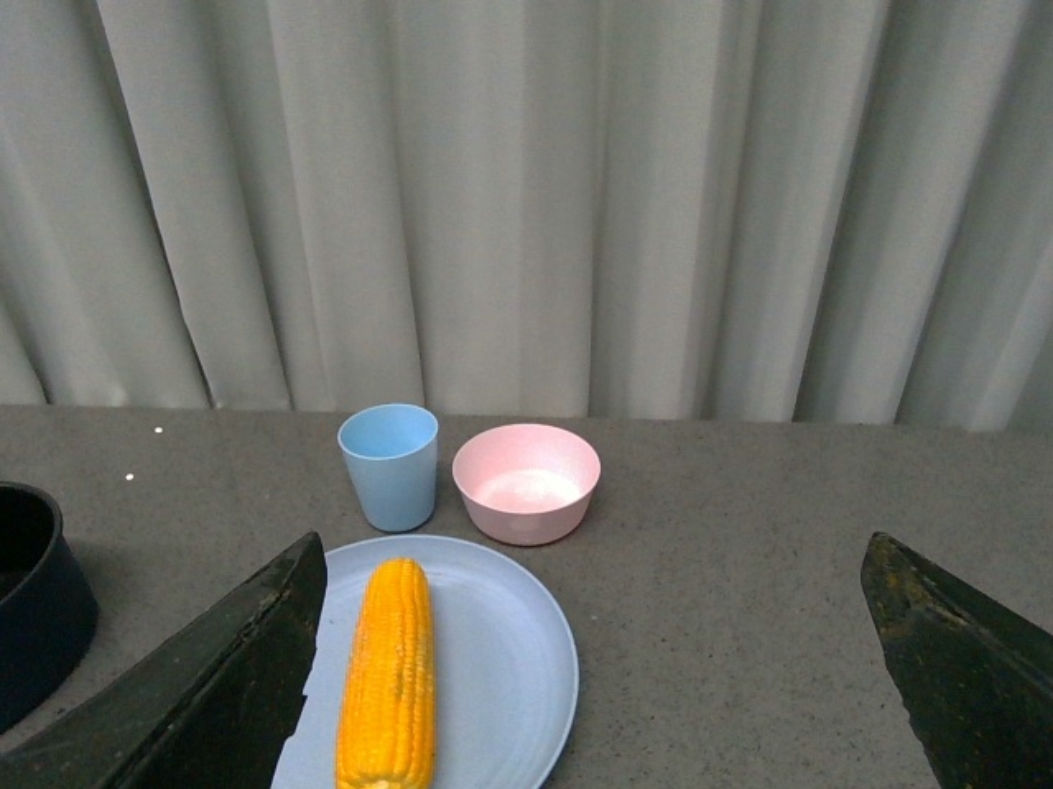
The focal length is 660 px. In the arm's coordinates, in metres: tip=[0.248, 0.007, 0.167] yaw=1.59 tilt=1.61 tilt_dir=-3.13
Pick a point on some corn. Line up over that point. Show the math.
Corn: pixel (385, 732)
Where the gripper would land: below the image
Error right in the image ~ -0.084 m
Error up in the image ~ 0.132 m
Image right, in the arm's axes = (cos(yaw), sin(yaw)) = (cos(1.59), sin(1.59)) = (-0.019, 1.000)
Image up, in the arm's axes = (-sin(yaw), cos(yaw)) = (-1.000, -0.019)
Move = error right * image right + error up * image up = -0.084 * (-0.019, 1.000) + 0.132 * (-1.000, -0.019) = (-0.130, -0.087) m
Target = tip + move = (0.248, 0.007) + (-0.130, -0.087) = (0.118, -0.080) m
Length of the move = sqrt((-0.130)**2 + (-0.087)**2) = 0.156 m
Already lined up (within 0.02 m)? 0.156 >= 0.02, so no
